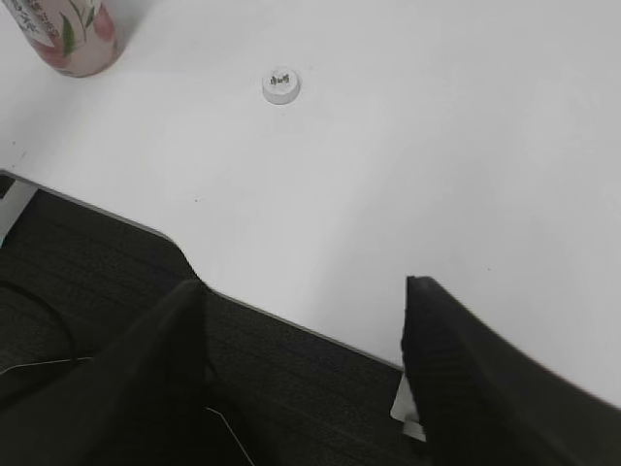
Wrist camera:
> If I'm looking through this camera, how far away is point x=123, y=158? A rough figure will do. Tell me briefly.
Point x=123, y=158 has a depth from the camera of 370 mm.
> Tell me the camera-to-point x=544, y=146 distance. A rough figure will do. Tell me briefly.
Point x=544, y=146 is at a depth of 375 mm.
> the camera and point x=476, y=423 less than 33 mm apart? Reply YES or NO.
NO
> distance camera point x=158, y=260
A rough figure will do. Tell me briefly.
In camera coordinates, point x=158, y=260 has a depth of 1039 mm.
